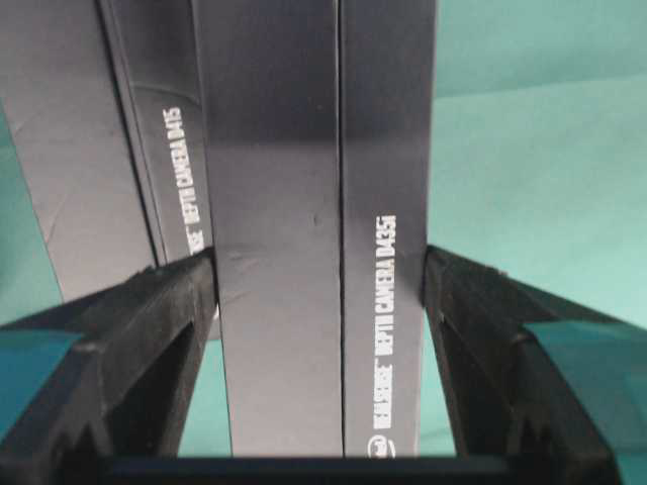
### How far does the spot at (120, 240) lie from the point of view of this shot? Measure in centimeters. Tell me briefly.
Close to 18.9 centimetres.

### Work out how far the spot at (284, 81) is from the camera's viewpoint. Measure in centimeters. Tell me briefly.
Maybe 12.8 centimetres.

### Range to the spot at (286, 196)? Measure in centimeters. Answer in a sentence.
Its depth is about 13.7 centimetres.

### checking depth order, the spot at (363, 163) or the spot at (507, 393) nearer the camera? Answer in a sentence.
I'd say the spot at (507, 393).

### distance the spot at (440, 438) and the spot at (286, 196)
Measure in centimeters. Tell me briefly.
Just about 29.1 centimetres.

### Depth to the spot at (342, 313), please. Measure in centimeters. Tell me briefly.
Somewhere near 14.7 centimetres.

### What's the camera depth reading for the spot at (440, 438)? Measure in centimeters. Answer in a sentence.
It's 38.5 centimetres away.

